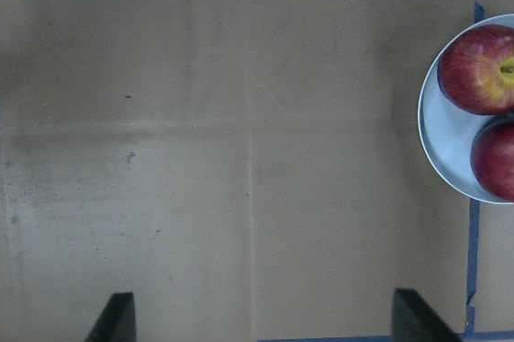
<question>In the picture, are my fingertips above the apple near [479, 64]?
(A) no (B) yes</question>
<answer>(A) no</answer>
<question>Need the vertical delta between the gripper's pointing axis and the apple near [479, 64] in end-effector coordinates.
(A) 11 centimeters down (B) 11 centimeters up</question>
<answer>(B) 11 centimeters up</answer>
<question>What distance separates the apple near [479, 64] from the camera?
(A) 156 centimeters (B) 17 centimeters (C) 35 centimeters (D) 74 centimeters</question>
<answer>(C) 35 centimeters</answer>
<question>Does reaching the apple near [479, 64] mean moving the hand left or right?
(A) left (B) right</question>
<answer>(B) right</answer>
